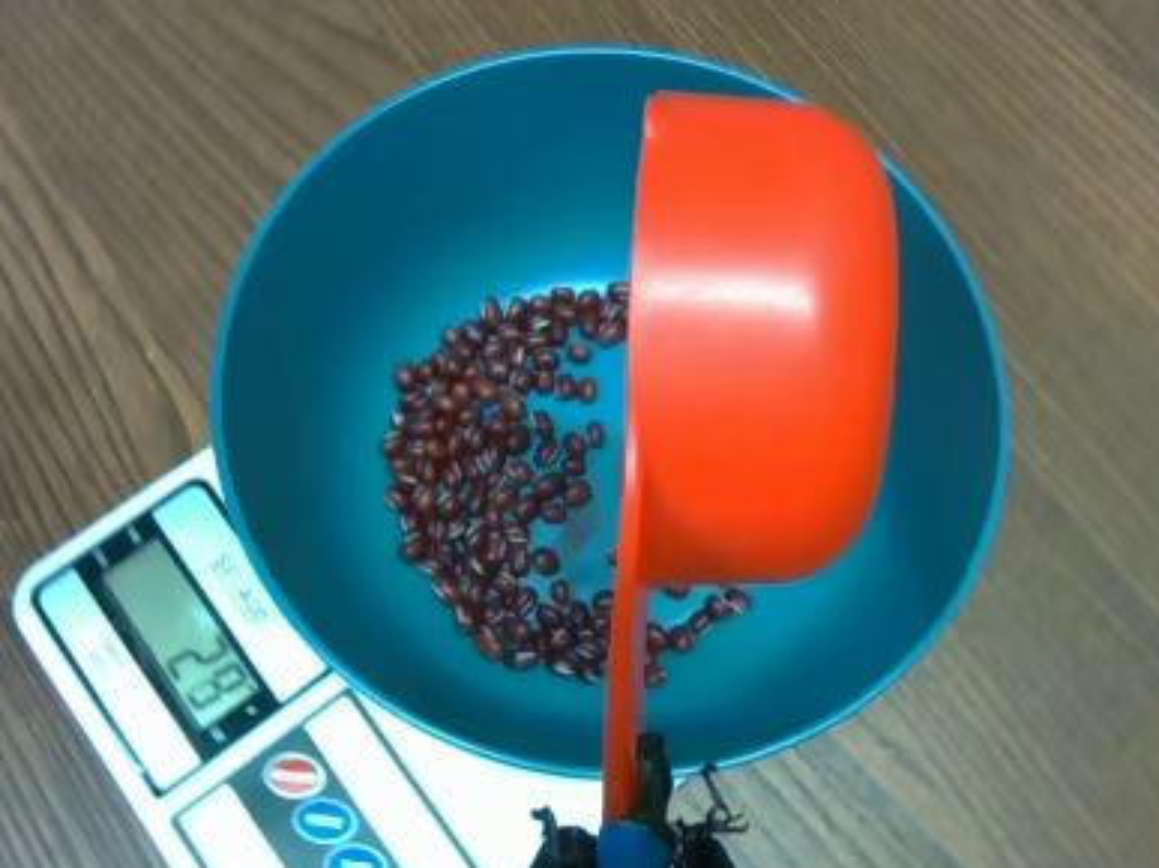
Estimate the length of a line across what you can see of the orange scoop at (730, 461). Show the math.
Physical size ≈ 2.9 cm
Edges: (626, 455), (883, 470)
Size in the image = √((883 − 626)² + (470 − 455)²) = 257 px
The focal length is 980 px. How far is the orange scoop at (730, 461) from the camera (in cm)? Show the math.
Depth = focal length × physical size ÷ size in the image = 980 × 2.9 ÷ 257 = 11.1 cm
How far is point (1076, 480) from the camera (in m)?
0.33
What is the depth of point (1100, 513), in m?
0.33
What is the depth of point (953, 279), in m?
0.22
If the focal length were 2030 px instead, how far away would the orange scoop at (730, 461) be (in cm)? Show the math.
Depth = focal length × physical size ÷ size in the image = 2030 × 2.9 ÷ 257 = 22.9 cm
